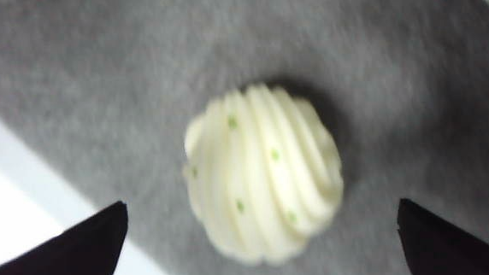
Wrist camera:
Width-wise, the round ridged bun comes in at 0.053 m.
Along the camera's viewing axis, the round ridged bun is 0.118 m out.
